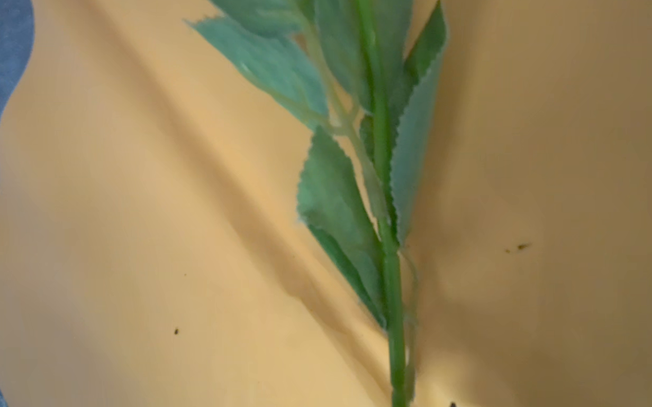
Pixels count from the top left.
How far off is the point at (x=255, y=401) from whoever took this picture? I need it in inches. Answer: 5.9 inches
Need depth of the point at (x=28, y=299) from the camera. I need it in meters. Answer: 0.257 meters
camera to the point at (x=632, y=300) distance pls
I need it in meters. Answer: 0.075 meters
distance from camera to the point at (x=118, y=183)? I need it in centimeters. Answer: 18.7 centimeters
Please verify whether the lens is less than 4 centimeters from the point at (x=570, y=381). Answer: nope
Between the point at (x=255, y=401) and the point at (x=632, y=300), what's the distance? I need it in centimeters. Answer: 13.8 centimeters
